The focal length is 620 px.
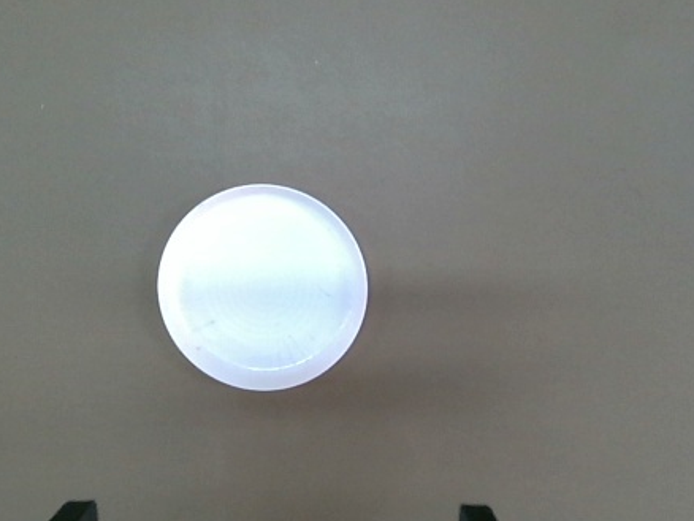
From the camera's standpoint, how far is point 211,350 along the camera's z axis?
546mm

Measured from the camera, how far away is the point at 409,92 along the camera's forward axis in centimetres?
53.6

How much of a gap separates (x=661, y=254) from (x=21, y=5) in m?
0.597

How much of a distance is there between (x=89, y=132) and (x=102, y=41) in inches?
2.99

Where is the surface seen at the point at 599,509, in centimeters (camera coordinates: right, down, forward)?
(24.4, 24.1, 58.5)

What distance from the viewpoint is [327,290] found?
0.544 metres

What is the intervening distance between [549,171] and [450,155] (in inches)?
3.47

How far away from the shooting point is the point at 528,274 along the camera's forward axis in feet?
1.831

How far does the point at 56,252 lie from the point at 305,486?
316 mm

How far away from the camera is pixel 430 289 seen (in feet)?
1.824

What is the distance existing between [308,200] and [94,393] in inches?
10.56

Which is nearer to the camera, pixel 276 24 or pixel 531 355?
pixel 276 24

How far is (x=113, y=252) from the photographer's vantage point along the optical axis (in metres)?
0.541

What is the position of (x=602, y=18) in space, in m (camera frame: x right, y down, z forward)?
(0.216, -0.205, 0.536)

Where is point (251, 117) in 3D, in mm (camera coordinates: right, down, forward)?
(-83, -122, 533)

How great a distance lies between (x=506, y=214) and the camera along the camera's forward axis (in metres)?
0.552

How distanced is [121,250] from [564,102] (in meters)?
0.410

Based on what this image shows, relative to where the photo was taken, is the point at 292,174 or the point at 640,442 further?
the point at 640,442

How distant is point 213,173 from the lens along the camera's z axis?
537 millimetres

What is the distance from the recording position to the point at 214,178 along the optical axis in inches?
21.17

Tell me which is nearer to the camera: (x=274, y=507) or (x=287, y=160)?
(x=287, y=160)
